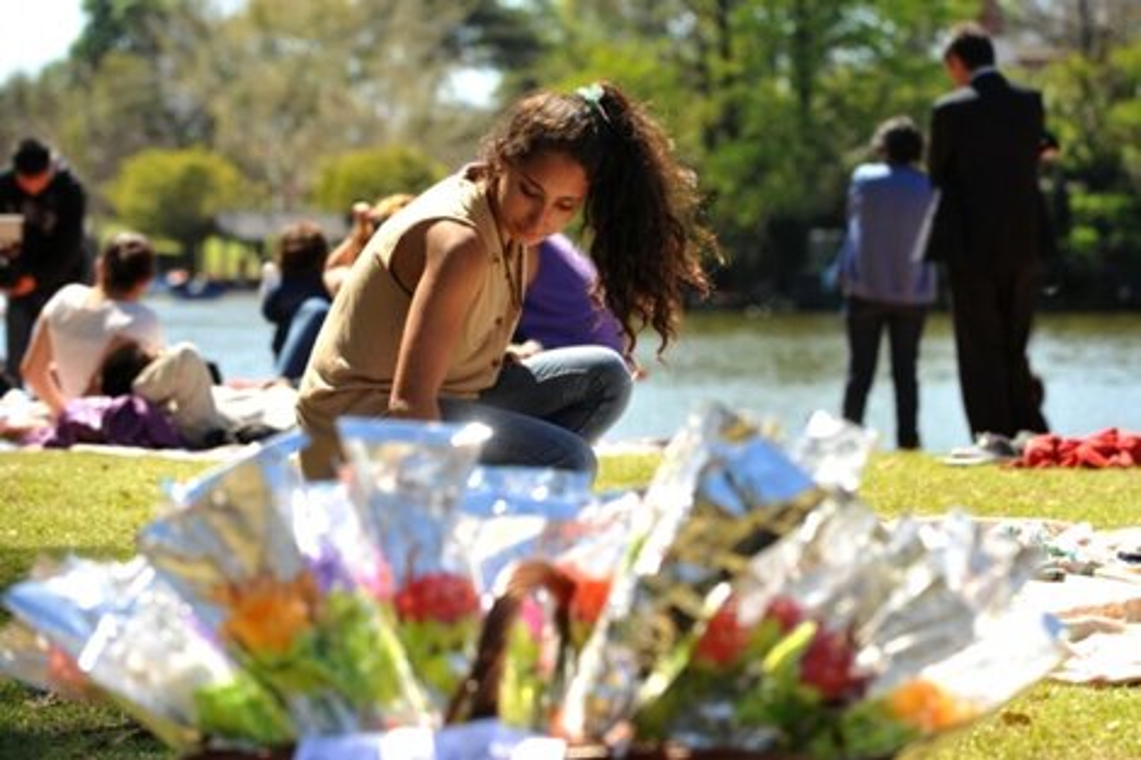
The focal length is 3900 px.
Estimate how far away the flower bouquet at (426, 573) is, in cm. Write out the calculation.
Edges: (448, 424), (435, 707)
Actual span ~ 32.2 cm
Span in pixels = sqrt((448 - 435)**2 + (707 - 424)**2) = 283 px
Depth = focal length * actual span / span in pixels = 3900 * 32.2 / 283 = 443.7 cm
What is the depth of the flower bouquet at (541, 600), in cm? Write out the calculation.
Edges: (554, 471), (531, 728)
Actual span ~ 31.1 cm
Span in pixels = sqrt((554 - 531)**2 + (728 - 471)**2) = 258 px
Depth = focal length * actual span / span in pixels = 3900 * 31.1 / 258 = 470.1 cm
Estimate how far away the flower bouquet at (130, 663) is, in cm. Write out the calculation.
Edges: (3, 601), (295, 729)
Actual span ~ 36.3 cm
Span in pixels = sqrt((295 - 3)**2 + (729 - 601)**2) = 319 px
Depth = focal length * actual span / span in pixels = 3900 * 36.3 / 319 = 443.8 cm
